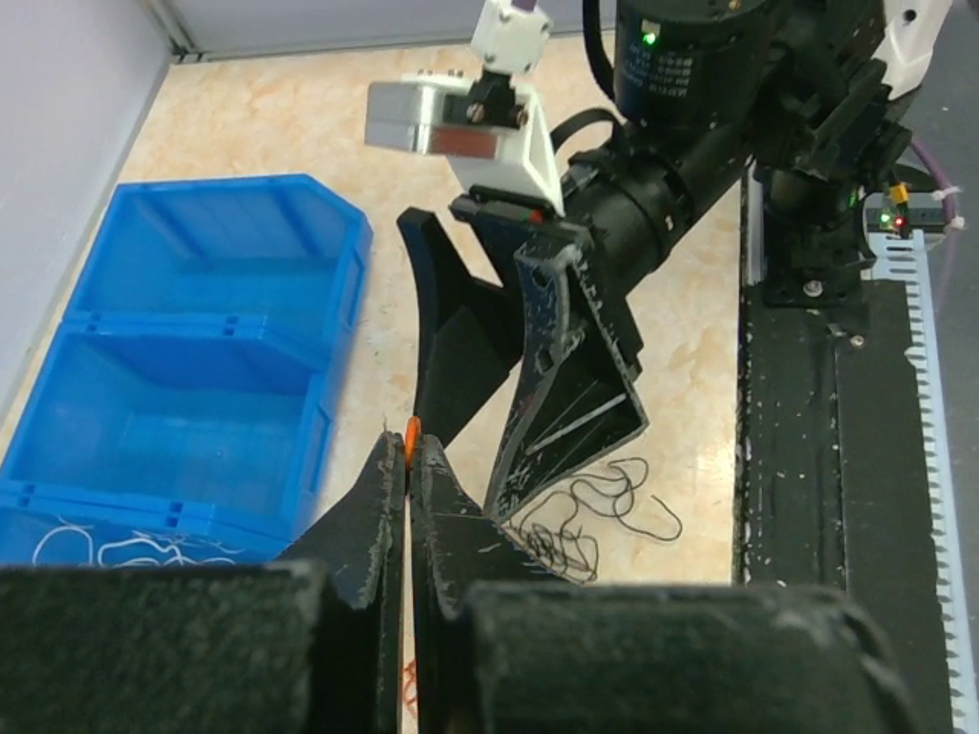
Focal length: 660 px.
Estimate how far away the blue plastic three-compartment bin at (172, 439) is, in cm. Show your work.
Real size ~ 25.5 cm
Edges: (53, 340), (326, 449)
Size in the image = sqrt((326 - 53)**2 + (449 - 340)**2) = 294 px
Distance = focal length * real size / size in the image = 660 * 25.5 / 294 = 57.2 cm
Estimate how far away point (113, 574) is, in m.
0.035
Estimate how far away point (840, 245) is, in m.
0.530
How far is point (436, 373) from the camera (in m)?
0.313
